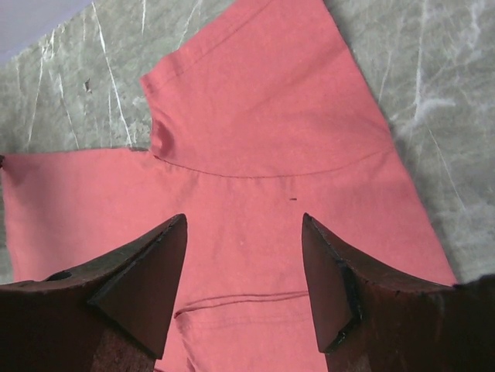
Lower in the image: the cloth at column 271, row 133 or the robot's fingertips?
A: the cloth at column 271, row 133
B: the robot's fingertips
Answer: B
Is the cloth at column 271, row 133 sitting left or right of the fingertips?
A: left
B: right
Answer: B
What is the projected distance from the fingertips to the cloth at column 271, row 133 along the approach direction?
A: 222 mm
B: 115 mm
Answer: B
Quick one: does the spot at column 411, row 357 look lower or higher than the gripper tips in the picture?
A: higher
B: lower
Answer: B
